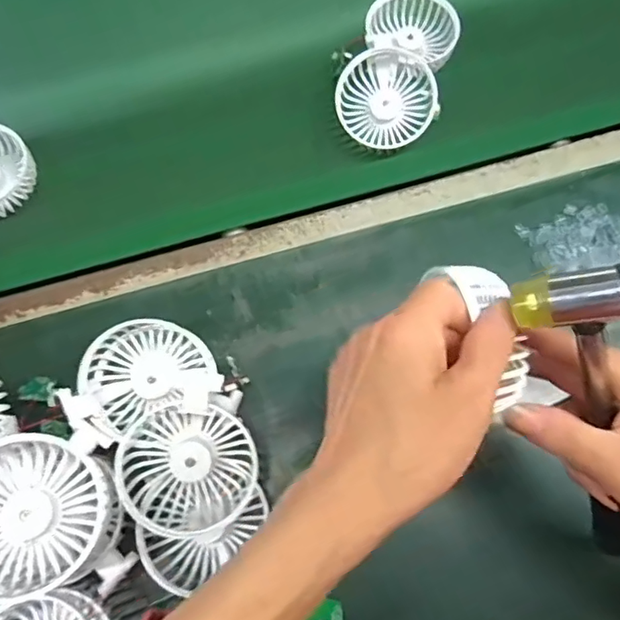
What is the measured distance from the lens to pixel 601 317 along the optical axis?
229 millimetres

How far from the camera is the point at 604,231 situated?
18.12 inches

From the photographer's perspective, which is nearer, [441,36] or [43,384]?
[43,384]

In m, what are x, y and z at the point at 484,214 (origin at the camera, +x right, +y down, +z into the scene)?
(0.153, -0.084, 0.460)

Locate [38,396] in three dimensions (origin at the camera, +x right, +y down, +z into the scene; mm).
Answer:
(-207, 66, 400)

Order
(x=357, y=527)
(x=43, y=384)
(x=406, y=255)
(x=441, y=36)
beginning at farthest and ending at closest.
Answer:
(x=441, y=36), (x=406, y=255), (x=43, y=384), (x=357, y=527)

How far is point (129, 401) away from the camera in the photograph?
39.4 centimetres

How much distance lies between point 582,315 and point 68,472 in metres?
0.314

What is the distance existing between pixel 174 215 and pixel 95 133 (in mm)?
113

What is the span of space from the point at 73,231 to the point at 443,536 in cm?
46.7

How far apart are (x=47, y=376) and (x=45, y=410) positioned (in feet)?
0.091

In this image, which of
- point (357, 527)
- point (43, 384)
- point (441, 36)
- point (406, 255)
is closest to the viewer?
point (357, 527)

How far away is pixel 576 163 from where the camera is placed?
50.1 cm

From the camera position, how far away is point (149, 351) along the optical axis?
1.274ft

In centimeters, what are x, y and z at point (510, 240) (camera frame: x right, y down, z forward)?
(17.6, -6.1, 45.9)

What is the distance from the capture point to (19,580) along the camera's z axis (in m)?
0.314

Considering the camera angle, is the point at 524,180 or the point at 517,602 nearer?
the point at 517,602

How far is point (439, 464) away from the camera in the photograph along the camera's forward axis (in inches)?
8.35

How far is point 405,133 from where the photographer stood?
1.606ft

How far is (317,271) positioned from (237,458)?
0.171 meters

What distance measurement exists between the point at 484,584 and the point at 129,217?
1.616 feet

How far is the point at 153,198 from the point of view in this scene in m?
0.582
